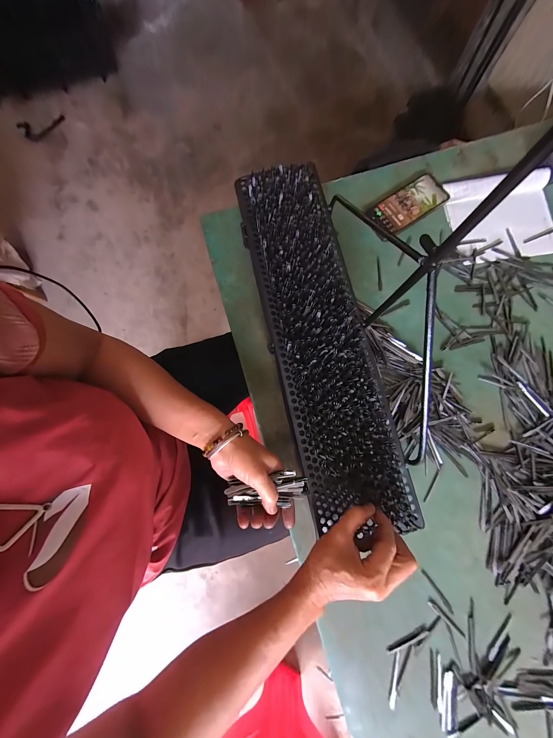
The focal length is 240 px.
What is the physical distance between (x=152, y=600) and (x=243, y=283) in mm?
1170

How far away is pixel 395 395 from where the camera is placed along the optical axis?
418 millimetres

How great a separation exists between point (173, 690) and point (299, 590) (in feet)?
0.51

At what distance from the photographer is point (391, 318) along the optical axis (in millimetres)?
450

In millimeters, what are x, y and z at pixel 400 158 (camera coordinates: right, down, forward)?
(260, -442, 509)

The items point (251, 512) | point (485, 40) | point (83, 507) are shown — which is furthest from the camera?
point (485, 40)

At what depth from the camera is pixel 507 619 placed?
363 millimetres

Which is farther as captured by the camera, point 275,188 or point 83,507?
point 275,188

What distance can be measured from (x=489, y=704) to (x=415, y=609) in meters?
0.14

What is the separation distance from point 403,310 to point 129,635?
4.236 ft

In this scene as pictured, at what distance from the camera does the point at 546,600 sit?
363 mm

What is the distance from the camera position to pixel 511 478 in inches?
15.59

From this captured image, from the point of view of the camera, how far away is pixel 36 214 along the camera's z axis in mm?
1215

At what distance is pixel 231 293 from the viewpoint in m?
0.47

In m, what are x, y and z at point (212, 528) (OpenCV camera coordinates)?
(-0.109, 0.271, 0.412)

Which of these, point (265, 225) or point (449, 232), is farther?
point (449, 232)

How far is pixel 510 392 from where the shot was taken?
42.3cm

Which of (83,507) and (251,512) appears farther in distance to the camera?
(251,512)

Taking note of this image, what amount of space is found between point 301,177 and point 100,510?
526 mm

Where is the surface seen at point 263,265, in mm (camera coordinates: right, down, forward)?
(-22, -169, 399)

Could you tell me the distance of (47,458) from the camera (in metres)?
0.19

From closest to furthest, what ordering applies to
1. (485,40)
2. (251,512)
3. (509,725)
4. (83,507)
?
(83,507) → (251,512) → (509,725) → (485,40)

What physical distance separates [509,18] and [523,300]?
2.603 ft
